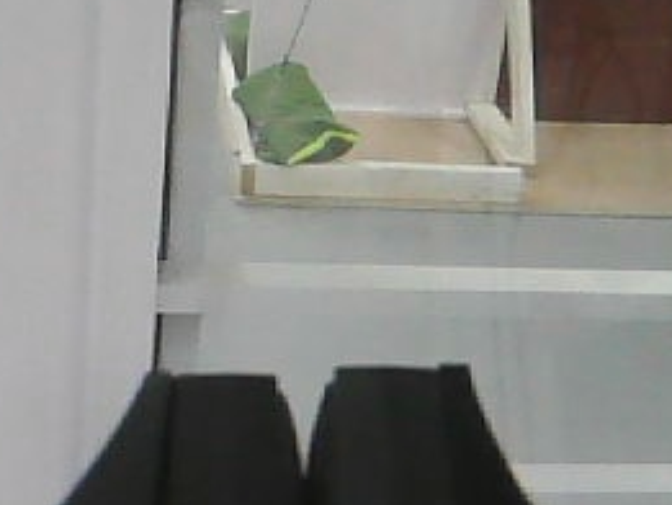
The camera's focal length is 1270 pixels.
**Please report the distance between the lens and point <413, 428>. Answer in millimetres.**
about 104 millimetres

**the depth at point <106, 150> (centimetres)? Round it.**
about 31 centimetres

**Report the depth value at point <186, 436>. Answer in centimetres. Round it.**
about 11 centimetres

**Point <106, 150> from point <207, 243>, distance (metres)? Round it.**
about 0.06 metres

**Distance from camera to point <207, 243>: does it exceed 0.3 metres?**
yes

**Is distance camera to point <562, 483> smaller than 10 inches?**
no

